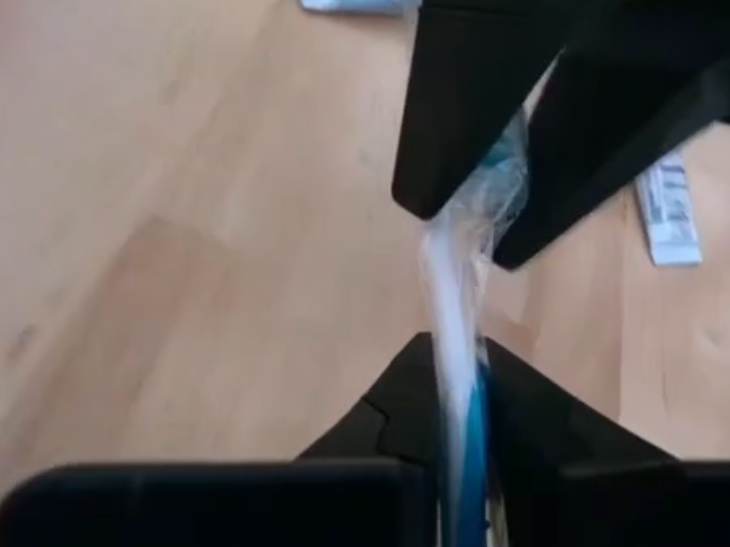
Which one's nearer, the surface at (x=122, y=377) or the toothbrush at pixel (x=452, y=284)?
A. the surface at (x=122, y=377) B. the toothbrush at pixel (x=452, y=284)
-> B
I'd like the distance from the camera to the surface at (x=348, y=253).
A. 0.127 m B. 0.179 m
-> B
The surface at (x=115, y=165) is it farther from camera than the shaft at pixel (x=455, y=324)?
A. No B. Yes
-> B
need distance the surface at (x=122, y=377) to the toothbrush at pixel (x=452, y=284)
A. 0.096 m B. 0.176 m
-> A
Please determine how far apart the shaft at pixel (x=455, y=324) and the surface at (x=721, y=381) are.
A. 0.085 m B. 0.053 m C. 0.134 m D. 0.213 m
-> D
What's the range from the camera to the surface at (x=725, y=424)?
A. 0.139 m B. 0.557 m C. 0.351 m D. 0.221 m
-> D
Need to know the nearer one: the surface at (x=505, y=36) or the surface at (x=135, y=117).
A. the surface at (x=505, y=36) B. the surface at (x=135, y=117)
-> A
